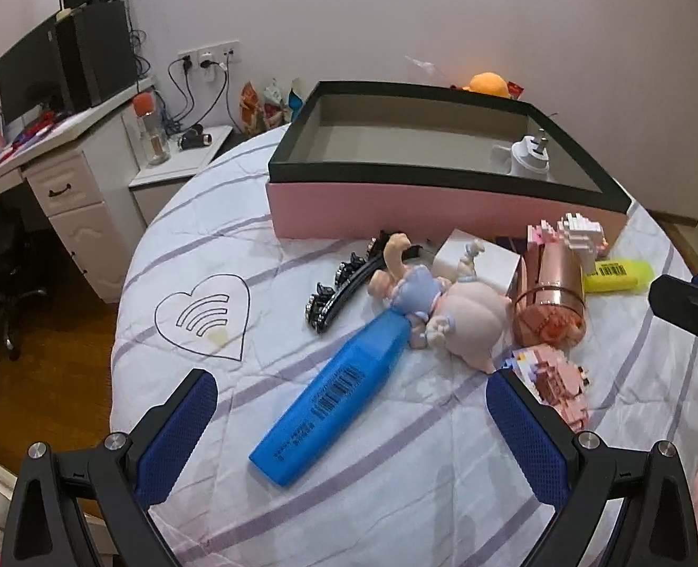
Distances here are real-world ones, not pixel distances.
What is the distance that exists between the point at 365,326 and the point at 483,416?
3.00 inches

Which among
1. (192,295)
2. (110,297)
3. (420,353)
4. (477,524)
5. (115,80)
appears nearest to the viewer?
(477,524)

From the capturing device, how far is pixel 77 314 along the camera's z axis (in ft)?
3.492

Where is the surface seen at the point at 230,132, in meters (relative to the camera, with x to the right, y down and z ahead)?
(-0.460, -0.587, 1.110)

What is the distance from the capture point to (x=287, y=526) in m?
0.108

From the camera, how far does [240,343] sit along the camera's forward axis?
17.1cm

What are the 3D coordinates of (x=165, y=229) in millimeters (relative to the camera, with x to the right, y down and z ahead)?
(-156, -46, 244)

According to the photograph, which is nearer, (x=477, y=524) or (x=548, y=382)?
(x=477, y=524)

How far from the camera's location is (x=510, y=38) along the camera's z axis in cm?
87.8

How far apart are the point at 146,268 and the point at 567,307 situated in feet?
0.906

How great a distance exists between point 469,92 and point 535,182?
235mm

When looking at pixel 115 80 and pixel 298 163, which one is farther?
pixel 115 80

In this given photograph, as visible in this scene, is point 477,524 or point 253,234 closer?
point 477,524

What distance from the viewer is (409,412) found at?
5.71 inches

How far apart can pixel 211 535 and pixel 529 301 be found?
19.9cm

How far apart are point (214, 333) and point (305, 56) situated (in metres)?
1.161

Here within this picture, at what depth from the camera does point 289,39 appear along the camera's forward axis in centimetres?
90.8

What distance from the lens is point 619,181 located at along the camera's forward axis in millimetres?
1352

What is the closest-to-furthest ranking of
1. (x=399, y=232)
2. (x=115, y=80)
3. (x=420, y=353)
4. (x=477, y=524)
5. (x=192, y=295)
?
(x=477, y=524) → (x=420, y=353) → (x=192, y=295) → (x=399, y=232) → (x=115, y=80)

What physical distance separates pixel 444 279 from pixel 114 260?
1.155m

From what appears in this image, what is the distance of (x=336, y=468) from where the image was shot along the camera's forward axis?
0.415ft

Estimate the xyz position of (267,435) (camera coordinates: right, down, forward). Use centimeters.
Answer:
(-3.5, 6.6, 12.7)

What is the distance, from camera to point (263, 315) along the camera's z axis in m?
0.184
